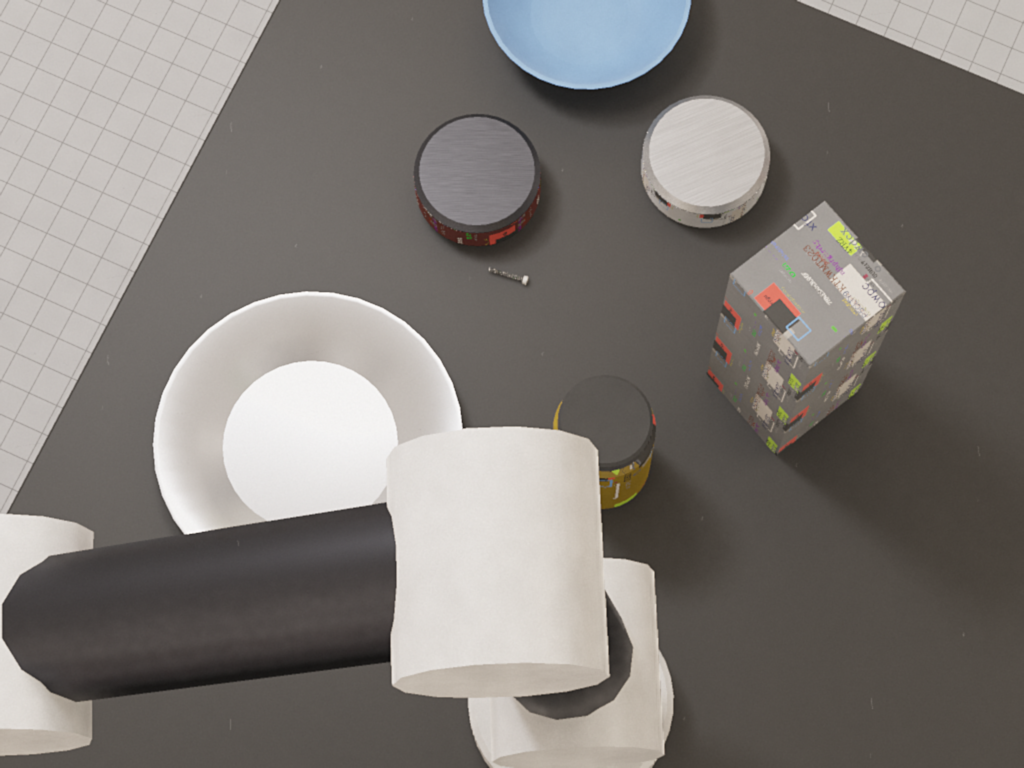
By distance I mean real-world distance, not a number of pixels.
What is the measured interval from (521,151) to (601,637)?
0.592m

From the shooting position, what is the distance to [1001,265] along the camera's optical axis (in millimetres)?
1618

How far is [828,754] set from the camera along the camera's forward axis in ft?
5.015

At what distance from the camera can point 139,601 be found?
114.2 centimetres

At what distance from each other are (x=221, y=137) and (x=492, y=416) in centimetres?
27.3

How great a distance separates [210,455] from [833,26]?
52.1 cm

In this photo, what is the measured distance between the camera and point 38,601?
3.831 ft

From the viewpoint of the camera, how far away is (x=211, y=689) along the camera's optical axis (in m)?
1.544

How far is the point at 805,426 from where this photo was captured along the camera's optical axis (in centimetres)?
156.4

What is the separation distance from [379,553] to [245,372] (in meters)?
0.525

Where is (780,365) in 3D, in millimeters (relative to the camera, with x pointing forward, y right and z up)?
(1434, 160, 11)

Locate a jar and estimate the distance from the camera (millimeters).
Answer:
(612,432), 1475 millimeters

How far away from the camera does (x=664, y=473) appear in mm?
1581

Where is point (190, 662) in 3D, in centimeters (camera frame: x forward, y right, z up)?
(114.0, -15.2, -13.2)

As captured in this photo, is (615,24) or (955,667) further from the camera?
(615,24)

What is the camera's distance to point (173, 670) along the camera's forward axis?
1146 mm

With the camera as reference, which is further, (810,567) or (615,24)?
(615,24)

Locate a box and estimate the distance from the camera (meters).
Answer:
[801,327], 1.389 meters

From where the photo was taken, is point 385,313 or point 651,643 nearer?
point 651,643
